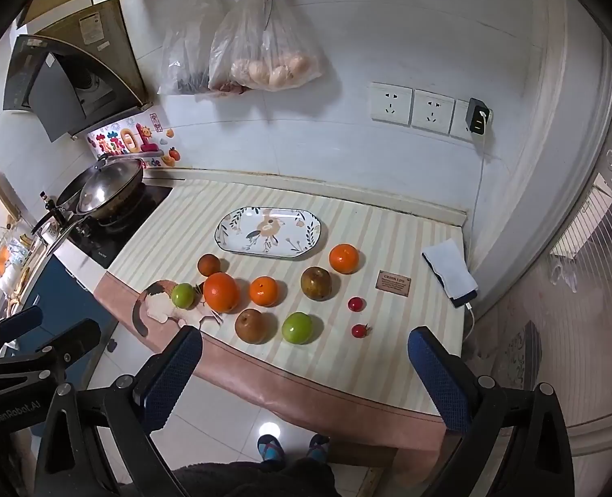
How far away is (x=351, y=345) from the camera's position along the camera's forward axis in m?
0.45

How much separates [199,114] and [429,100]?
642 millimetres

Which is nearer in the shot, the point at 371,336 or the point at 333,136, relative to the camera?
the point at 371,336

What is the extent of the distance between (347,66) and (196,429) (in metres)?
1.56

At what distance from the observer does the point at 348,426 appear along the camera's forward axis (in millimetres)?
352

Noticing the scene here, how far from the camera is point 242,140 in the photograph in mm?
684

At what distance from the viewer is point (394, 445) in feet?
1.04

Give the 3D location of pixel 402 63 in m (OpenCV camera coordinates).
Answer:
(0.193, -0.373, 0.373)

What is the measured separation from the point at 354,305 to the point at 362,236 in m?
0.20

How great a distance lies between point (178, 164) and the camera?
87.1 cm

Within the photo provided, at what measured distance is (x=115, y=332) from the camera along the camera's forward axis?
1.31 meters

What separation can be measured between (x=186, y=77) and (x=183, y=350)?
23.07 inches

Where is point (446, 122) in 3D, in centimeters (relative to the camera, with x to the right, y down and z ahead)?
(30.2, -27.5, 43.1)

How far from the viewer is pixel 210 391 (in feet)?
3.55

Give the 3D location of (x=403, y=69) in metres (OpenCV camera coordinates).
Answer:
(0.196, -0.365, 0.382)

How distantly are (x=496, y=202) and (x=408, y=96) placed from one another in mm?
311

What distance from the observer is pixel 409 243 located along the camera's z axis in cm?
59.3

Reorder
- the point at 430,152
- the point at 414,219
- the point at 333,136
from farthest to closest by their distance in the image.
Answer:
1. the point at 414,219
2. the point at 333,136
3. the point at 430,152

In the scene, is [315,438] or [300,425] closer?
[300,425]

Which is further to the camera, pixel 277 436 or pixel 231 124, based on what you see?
pixel 277 436

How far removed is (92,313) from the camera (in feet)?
3.76

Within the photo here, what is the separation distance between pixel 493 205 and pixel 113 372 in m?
2.06

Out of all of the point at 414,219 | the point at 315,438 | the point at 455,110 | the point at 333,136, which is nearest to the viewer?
the point at 455,110
